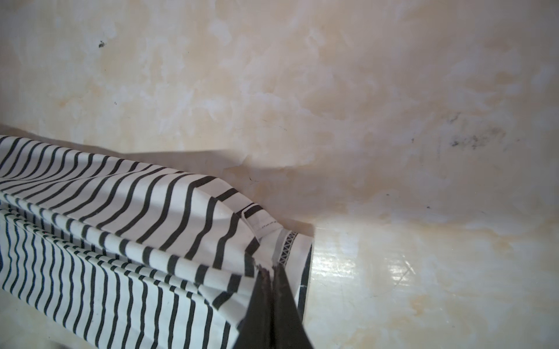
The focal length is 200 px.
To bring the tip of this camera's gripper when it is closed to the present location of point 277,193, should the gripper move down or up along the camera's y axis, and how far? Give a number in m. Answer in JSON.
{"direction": "up", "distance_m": 0.030}

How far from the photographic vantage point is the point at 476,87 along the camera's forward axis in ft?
0.39

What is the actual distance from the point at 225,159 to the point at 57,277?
27.9 centimetres

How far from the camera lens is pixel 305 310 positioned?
0.511ft

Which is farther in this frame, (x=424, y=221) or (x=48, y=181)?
(x=48, y=181)

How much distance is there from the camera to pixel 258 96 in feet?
0.52

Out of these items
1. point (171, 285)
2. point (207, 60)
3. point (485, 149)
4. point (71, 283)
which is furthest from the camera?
point (71, 283)

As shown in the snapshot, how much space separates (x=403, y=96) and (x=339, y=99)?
4.0 centimetres

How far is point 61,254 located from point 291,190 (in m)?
0.30

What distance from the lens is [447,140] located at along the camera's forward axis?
12.3cm

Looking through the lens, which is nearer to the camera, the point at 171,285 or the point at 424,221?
the point at 424,221

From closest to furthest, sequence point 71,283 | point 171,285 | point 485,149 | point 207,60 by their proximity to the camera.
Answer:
point 485,149 → point 207,60 → point 171,285 → point 71,283

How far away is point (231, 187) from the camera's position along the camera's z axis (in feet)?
0.55

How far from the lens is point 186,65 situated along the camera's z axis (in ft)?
0.57

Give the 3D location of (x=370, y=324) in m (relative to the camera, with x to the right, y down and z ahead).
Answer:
(0.072, 0.108, 0.142)

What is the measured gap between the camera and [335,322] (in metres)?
0.15

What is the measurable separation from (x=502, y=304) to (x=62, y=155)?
15.76 inches

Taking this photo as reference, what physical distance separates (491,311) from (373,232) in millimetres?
77

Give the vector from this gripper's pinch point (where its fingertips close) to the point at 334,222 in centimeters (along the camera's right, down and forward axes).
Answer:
(4.7, -1.2, 5.1)

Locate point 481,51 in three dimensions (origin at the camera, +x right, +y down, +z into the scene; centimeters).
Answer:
(12.4, -6.4, 11.6)

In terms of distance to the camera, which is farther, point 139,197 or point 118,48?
point 118,48

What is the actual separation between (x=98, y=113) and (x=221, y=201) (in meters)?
0.17

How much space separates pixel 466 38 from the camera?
117 mm

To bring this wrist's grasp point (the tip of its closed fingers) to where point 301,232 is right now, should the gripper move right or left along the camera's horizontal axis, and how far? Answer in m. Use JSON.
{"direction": "right", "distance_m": 0.024}

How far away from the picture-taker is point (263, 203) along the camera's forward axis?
0.528 feet

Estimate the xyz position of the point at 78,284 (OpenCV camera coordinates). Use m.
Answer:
(-0.233, 0.134, 0.235)

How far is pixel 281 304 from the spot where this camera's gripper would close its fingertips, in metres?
0.03
